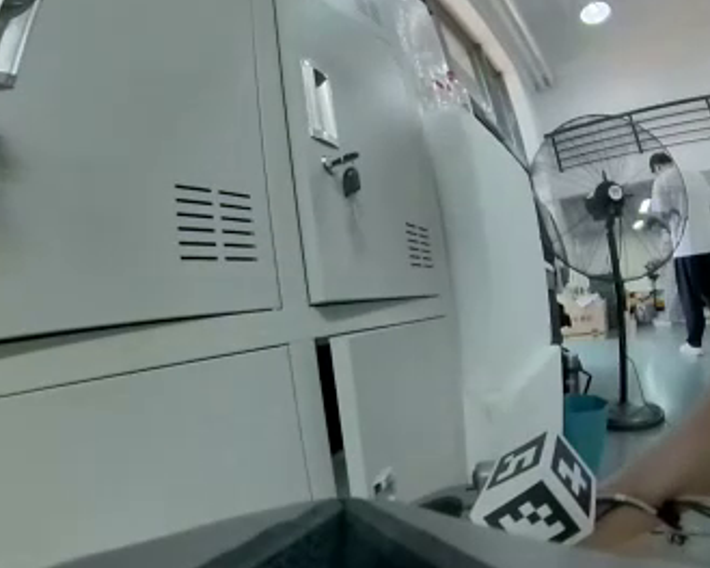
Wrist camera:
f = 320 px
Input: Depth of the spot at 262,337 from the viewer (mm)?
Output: approximately 265 millimetres
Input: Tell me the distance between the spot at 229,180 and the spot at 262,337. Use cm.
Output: approximately 14.4 centimetres
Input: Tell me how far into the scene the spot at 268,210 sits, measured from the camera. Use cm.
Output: approximately 30.5 centimetres
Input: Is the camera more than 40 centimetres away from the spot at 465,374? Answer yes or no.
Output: yes
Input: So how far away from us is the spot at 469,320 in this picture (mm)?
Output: approximately 550 millimetres
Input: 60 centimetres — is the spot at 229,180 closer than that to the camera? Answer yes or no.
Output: yes
